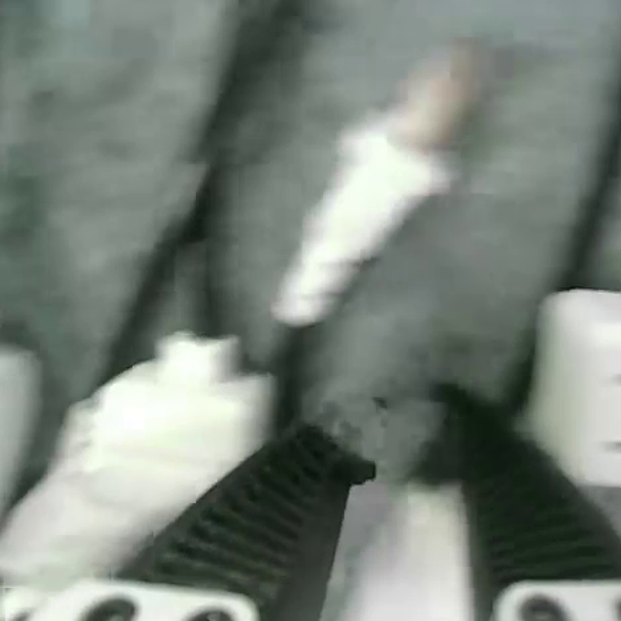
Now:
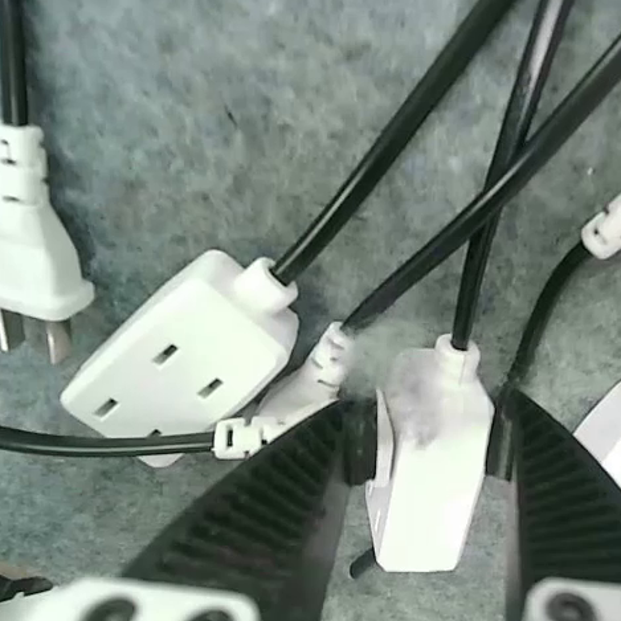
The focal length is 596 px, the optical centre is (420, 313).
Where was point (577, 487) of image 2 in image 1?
on the gripper
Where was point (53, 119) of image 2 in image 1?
out of view
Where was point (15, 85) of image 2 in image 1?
out of view
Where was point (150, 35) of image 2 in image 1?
out of view
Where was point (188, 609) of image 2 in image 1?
on the gripper
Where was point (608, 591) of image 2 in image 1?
on the gripper
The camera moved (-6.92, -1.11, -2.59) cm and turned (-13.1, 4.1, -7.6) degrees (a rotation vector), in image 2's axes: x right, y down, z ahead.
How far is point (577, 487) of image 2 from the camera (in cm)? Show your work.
Same point in image 1: it moves with the camera, so can't triangulate
Depth by eye ~ 10.0 cm
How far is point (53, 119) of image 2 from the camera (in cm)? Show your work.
Same point in image 1: out of view, so can't triangulate
Depth by eye ~ 11.7 cm
